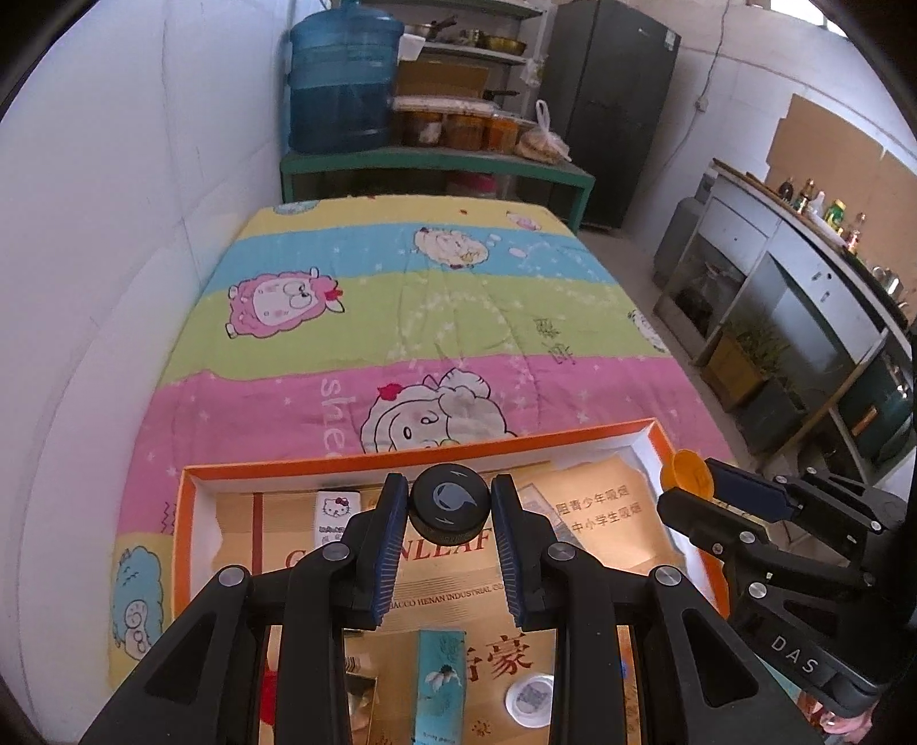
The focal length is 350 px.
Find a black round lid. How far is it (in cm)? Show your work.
Location: (450, 500)
Endpoints: (449, 463), (449, 545)
Size in pixels = 545 - 463 = 82 px
True size ≈ 3.0 cm
Depth = focal length × true size / size in pixels = 350 × 3.0 / 82 = 12.8 cm
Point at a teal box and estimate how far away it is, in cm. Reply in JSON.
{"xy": [431, 683], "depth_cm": 12.1}
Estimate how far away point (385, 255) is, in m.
0.366
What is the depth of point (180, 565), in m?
0.122
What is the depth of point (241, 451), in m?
0.198
